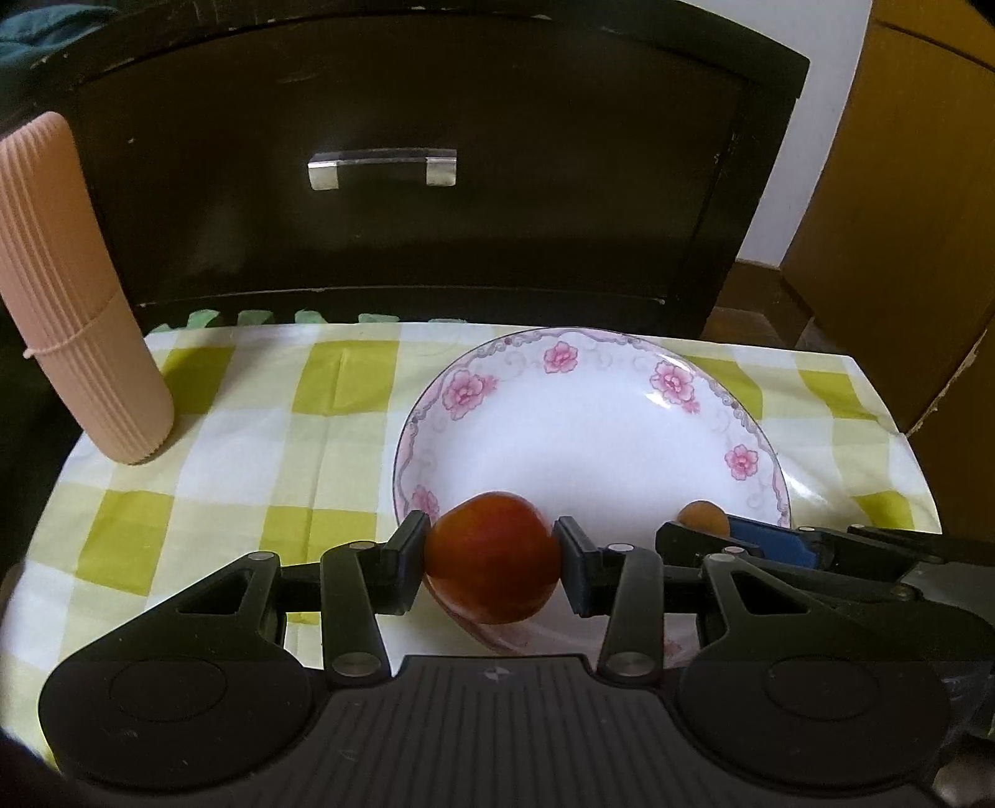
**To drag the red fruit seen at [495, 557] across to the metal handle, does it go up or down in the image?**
Up.

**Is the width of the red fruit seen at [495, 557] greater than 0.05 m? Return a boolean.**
False

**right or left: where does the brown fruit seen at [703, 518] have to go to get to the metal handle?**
Left.

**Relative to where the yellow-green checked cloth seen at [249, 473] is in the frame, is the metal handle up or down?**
Up.

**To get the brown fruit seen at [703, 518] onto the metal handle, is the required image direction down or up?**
Up.

